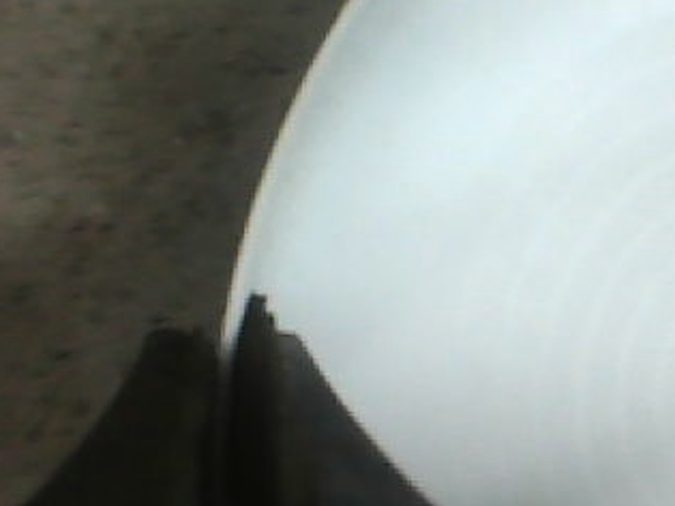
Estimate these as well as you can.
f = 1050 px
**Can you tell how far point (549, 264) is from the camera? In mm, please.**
Maybe 185 mm.

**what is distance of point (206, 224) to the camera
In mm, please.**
201 mm from the camera.

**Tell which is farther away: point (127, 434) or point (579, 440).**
point (579, 440)

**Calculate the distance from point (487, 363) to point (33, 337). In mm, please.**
About 80 mm apart.

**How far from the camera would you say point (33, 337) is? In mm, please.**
188 mm from the camera.

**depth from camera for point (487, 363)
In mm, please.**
About 182 mm.

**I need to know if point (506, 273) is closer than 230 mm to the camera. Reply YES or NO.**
YES

